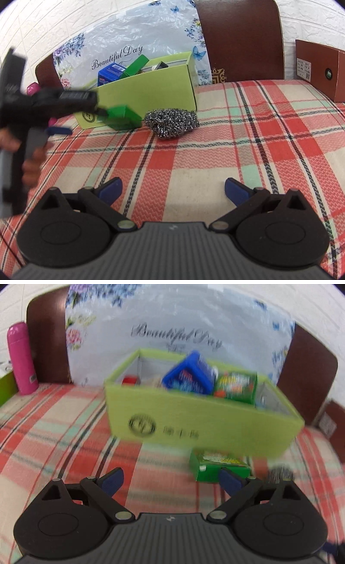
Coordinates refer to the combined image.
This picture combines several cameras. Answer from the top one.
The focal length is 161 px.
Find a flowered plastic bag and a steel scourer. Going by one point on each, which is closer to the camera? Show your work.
Flowered plastic bag: pixel (129, 39), depth ≈ 34.6 cm
Steel scourer: pixel (172, 124), depth ≈ 22.0 cm
Depths: 22.0 < 34.6
Closer to the camera: steel scourer
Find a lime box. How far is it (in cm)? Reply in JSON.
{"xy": [151, 90], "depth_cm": 26.0}
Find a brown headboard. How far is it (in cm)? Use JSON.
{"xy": [241, 39], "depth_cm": 30.6}
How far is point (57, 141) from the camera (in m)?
0.337
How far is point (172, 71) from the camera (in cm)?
23.5
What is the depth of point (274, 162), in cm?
15.8
